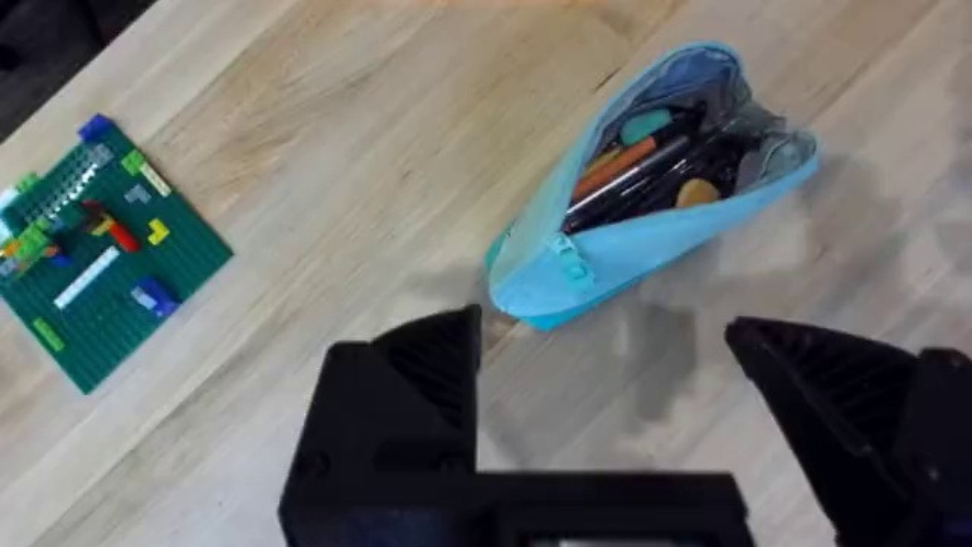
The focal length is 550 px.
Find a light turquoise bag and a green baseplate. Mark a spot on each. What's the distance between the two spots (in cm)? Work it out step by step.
Light turquoise bag: pixel (555, 272), depth ≈ 35.4 cm
Green baseplate: pixel (102, 324), depth ≈ 44.2 cm
Difference in the image plane ≈ 35.3 cm
Depth difference = 44.2 - 35.4 = 8.8 cm
Straight-line distance = √(difference in the image plane² + depth difference²) = √(35.3² + 8.8²) = 36.4 cm
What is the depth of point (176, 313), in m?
0.443
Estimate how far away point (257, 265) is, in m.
0.443
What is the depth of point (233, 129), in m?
0.455
